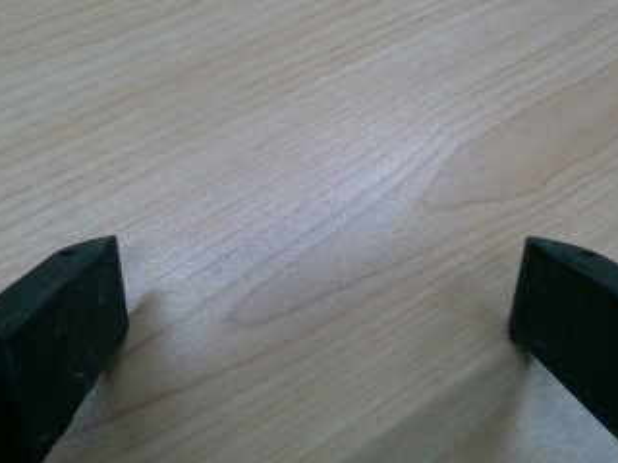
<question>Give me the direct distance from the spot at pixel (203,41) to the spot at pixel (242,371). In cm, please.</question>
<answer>10.9</answer>
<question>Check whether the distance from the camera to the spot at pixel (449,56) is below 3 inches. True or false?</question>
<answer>false</answer>
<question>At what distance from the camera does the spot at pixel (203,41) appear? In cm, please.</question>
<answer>14.0</answer>
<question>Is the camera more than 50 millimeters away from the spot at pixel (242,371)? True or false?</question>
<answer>true</answer>
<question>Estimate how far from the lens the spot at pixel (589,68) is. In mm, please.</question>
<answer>144</answer>
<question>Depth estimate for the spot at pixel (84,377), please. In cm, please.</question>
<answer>7.0</answer>
